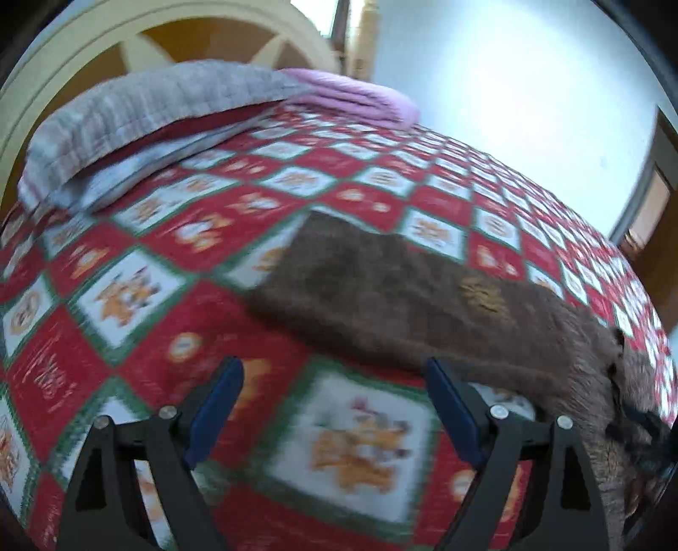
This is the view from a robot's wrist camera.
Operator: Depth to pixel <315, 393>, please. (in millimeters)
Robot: It's 139 mm away.
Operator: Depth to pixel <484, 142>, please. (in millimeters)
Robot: It's 1467 mm away.
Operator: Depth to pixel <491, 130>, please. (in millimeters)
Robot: It's 1382 mm away.
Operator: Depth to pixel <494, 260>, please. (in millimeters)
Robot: It's 289 mm away.
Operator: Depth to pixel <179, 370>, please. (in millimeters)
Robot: It's 128 mm away.
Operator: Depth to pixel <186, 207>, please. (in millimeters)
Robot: It's 240 mm away.
